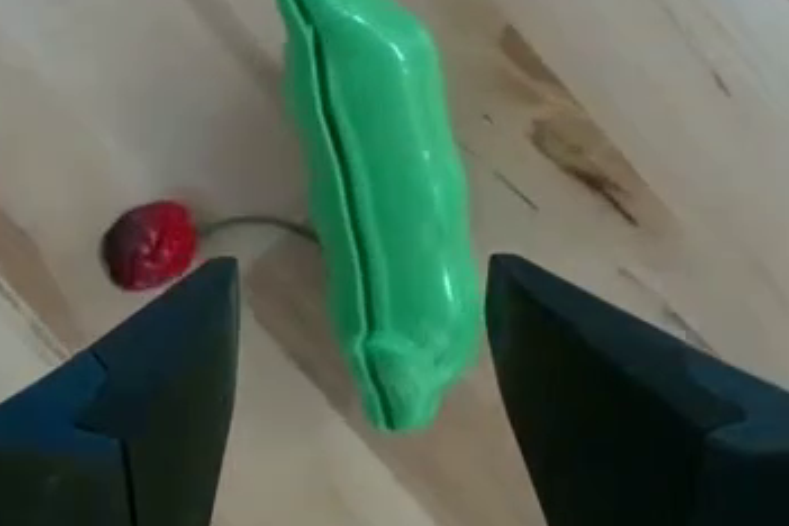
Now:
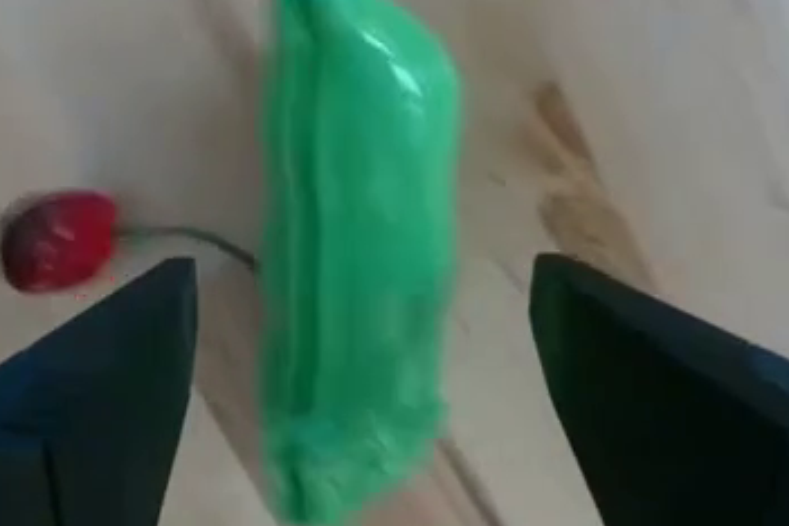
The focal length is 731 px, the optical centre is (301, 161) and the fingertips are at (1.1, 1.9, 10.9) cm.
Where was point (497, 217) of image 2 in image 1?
[495, 149]
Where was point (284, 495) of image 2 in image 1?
[372, 404]
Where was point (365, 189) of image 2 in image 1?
[385, 140]
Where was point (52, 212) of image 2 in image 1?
[139, 221]
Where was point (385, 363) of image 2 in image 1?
[432, 280]
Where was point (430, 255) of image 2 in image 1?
[449, 185]
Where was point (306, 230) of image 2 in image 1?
[345, 186]
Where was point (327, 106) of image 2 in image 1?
[336, 81]
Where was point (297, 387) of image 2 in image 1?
[364, 310]
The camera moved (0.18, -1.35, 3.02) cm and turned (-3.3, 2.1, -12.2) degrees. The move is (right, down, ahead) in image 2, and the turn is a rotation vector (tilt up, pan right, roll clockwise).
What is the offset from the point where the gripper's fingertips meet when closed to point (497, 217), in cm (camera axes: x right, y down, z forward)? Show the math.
Same point in image 1: (495, 149)
Lens distortion: small
Corrected for the turn = (495, 149) rotated by (3.3, -2.1, 12.2) degrees = (470, 146)
Parallax in y = 146 − 217 = -71 px
Pixels from centre = 146 − 161 = -15 px
Depth = (focal length × move down − pixels from centre × move ahead) ÷ parallax = (731 × (-1.35) − (-15) × 3.02) ÷ (-71) = (-986.85 − (-45.3)) ÷ (-71) = -941.55 ÷ (-71) = 13.3 cm
Right of the camera = (x − centre x) × depth ÷ focal length = (497 − 301) × 13.3 ÷ 731 = 3.6 cm
Down from the camera = (y − centre y) × depth ÷ focal length = (217 − 161) × 13.3 ÷ 731 = 1.0 cm
Offset = (right, down, depth) − fingertips = (3.6, 1.0, 13.3) − (1.1, 1.9, 10.9) = (2.5, -0.9, 2.4) cm
Between the fingers? no
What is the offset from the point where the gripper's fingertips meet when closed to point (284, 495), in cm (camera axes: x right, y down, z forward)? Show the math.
Same point in image 1: (372, 404)
Lens distortion: small
Corrected for the turn = (372, 404) rotated by (3.3, -2.1, 12.2) degrees = (297, 364)
Parallax in y = 364 − 495 = -131 px
Pixels from centre = 364 − 161 = 203 px
Depth = (focal length × move down − pixels from centre × move ahead) ÷ parallax = (731 × (-1.35) − 203 × 3.02) ÷ (-131) = (-986.85 − 613.06) ÷ (-131) = -1599.91 ÷ (-131) = 12.2 cm
Right of the camera = (x − centre x) × depth ÷ focal length = (284 − 301) × 12.2 ÷ 731 = -0.3 cm
Down from the camera = (y − centre y) × depth ÷ focal length = (495 − 161) × 12.2 ÷ 731 = 5.6 cm
Offset = (right, down, depth) − fingertips = (-0.3, 5.6, 12.2) − (1.1, 1.9, 10.9) = (-1.4, 3.7, 1.3) cm
Between the fingers? no
